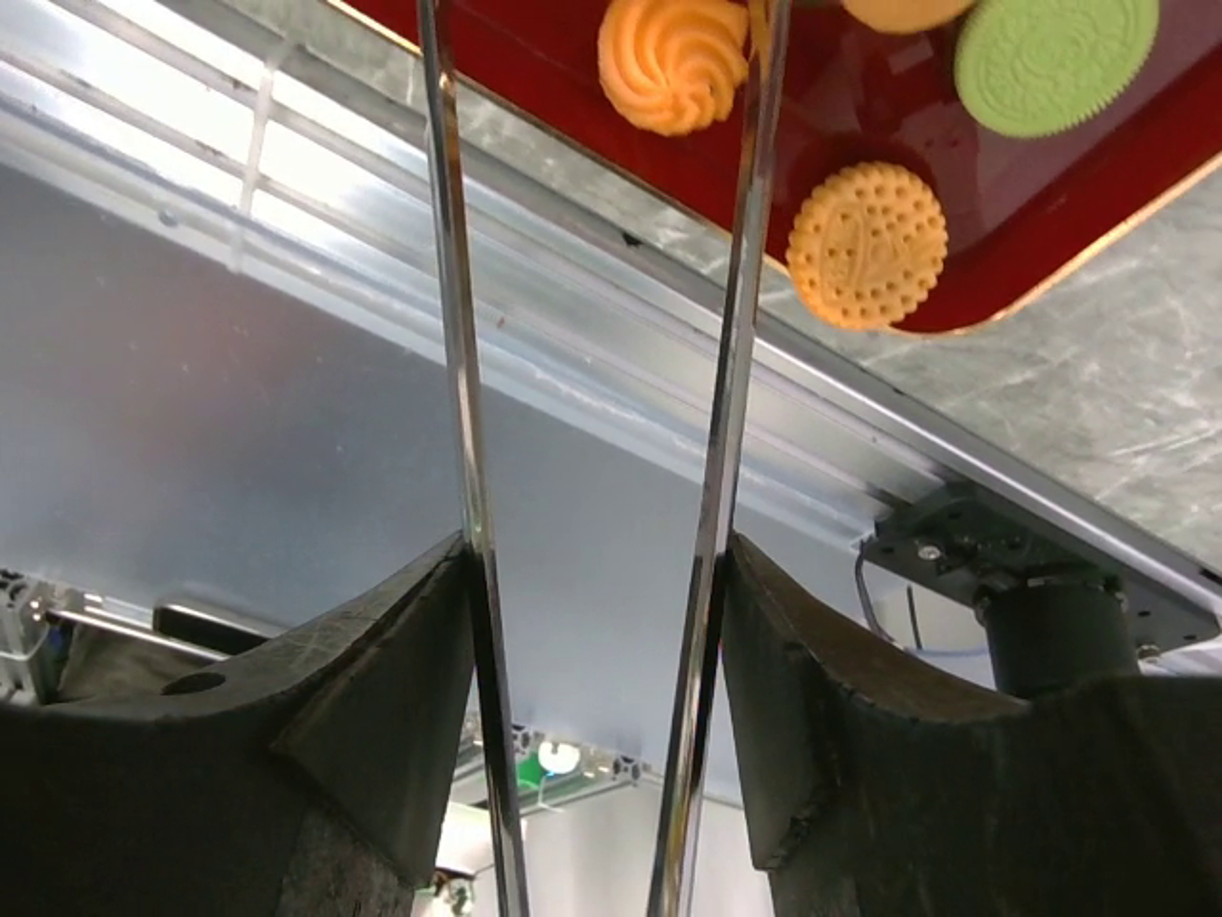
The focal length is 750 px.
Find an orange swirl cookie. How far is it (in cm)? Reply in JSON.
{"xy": [674, 58], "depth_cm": 19.2}
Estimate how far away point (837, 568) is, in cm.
40.6
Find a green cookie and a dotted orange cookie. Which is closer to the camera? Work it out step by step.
Green cookie: at (1056, 58), depth ≈ 18.4 cm
Dotted orange cookie: at (869, 241), depth ≈ 21.9 cm
Comparison: 18.4 < 21.9
Answer: green cookie
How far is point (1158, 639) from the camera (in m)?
0.406
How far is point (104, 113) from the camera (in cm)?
24.0
